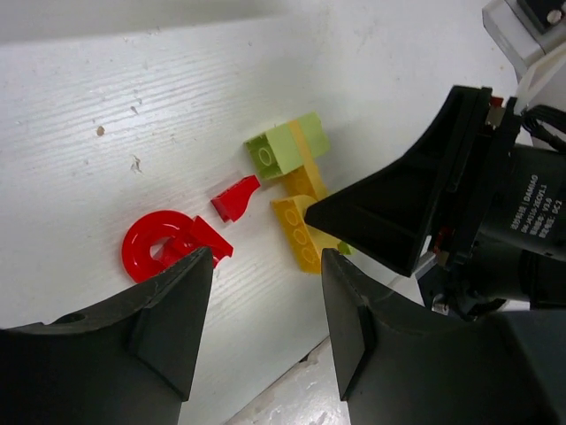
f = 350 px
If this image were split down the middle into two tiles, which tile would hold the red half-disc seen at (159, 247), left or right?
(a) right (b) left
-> b
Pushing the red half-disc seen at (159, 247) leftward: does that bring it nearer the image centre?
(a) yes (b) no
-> b
